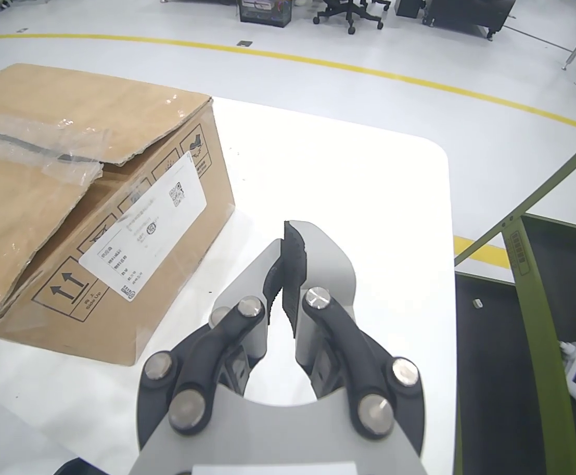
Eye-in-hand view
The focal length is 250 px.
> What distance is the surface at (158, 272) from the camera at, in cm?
24.3 centimetres
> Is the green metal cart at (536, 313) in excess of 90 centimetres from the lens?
no
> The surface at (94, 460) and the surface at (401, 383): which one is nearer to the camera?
the surface at (401, 383)
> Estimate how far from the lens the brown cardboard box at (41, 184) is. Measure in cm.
16.1 centimetres
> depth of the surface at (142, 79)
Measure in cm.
170.8 centimetres
